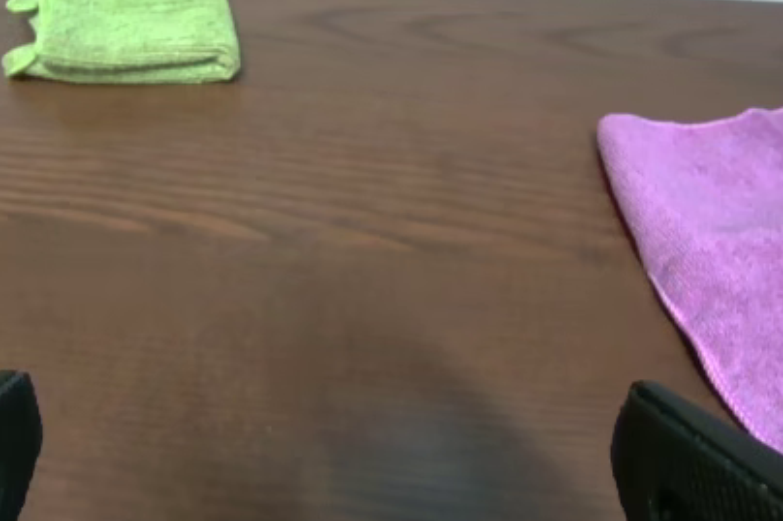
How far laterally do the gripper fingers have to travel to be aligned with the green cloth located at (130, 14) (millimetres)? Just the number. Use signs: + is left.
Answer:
133
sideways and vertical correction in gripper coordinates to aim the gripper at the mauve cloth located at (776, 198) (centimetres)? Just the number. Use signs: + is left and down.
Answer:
-26.1, 9.1
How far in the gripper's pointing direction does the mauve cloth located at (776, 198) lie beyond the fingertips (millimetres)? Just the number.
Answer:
249
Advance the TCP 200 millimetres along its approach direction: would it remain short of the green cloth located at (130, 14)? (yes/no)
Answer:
yes
